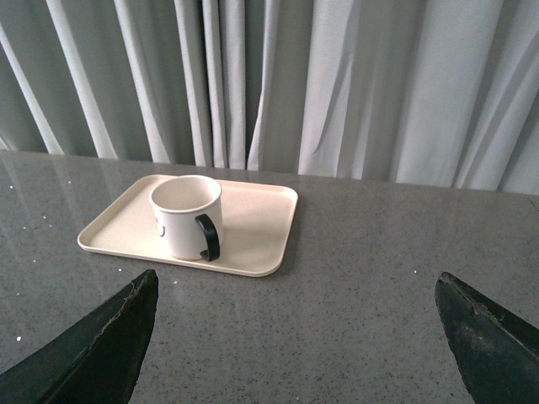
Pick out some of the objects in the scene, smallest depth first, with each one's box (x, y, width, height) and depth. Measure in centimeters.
- white mug: [149, 175, 75, 86], 49.6 cm
- grey curtain: [0, 0, 539, 194], 52.4 cm
- beige tray: [77, 175, 221, 102], 54.3 cm

